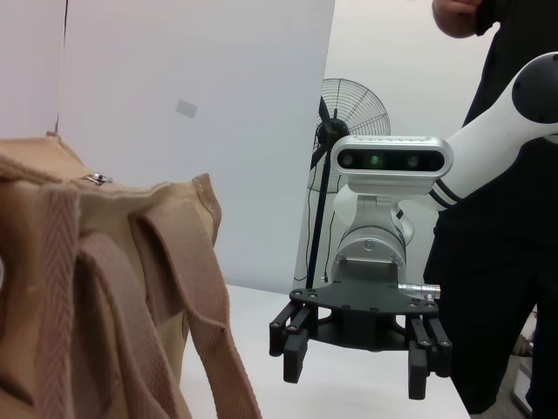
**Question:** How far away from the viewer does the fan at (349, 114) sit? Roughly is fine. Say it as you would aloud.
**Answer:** Two hundred forty-one centimetres

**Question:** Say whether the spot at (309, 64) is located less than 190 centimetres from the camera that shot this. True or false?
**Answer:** True

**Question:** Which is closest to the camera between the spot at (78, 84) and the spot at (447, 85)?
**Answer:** The spot at (78, 84)

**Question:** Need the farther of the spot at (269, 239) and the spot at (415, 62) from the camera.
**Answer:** The spot at (415, 62)

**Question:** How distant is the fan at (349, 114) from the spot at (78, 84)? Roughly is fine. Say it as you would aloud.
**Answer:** One hundred seventy-two centimetres

